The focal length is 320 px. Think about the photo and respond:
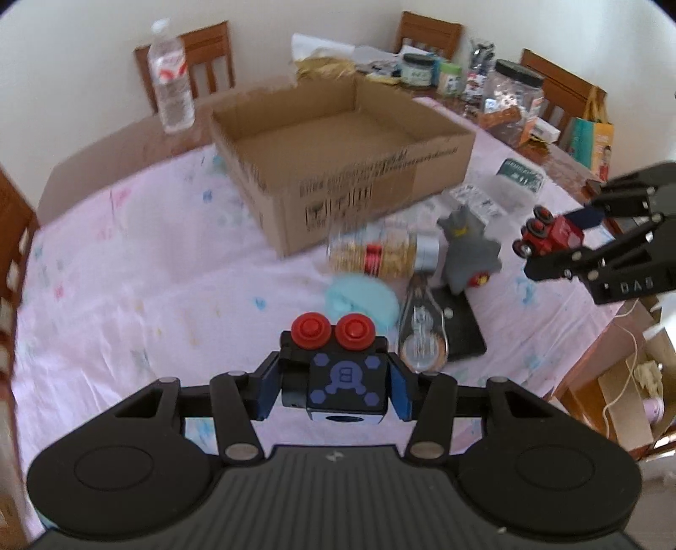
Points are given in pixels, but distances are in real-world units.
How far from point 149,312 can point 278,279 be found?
0.123 metres

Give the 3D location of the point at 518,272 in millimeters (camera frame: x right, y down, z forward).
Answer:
(186, -12, 281)

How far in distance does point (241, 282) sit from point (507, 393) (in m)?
0.234

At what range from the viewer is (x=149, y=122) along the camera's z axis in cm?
52.5

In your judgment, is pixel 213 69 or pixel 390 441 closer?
pixel 390 441

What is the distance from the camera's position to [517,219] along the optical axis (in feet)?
1.058

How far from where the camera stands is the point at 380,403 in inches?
4.86

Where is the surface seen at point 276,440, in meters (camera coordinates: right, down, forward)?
(-0.039, 0.105, 0.192)

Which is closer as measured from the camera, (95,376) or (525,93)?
(95,376)

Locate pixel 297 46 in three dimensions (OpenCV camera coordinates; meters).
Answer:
(-0.077, -0.489, 0.509)

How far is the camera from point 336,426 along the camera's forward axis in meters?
0.199

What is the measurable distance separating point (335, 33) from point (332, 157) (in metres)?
1.312

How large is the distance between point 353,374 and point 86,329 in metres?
0.267

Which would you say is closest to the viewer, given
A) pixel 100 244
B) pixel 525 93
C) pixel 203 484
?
pixel 203 484

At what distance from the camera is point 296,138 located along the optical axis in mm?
406

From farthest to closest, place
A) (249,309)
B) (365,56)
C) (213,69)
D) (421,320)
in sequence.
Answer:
(365,56) > (213,69) > (249,309) > (421,320)

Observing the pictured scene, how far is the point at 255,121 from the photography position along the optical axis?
1.316 ft

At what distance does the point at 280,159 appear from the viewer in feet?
1.220

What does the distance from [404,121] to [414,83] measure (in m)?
0.300

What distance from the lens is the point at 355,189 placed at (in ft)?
0.874

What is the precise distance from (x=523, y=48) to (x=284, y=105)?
3.659ft

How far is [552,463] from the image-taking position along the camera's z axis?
0.046 meters

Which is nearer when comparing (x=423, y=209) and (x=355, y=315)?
(x=355, y=315)
